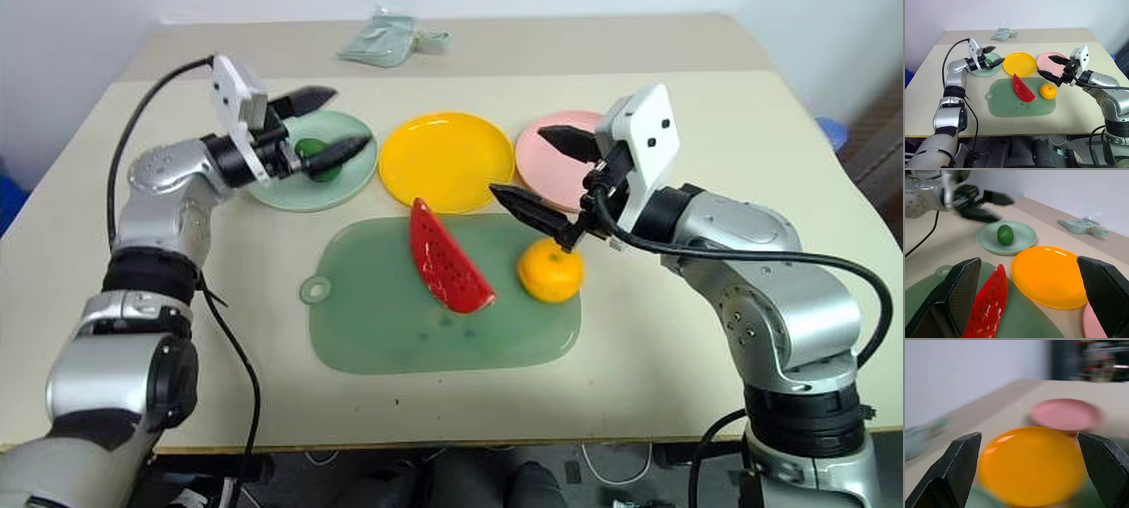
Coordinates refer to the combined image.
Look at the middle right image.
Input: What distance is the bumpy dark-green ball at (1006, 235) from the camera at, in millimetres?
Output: about 415 millimetres
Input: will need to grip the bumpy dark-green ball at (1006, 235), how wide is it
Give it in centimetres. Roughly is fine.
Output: about 5 centimetres
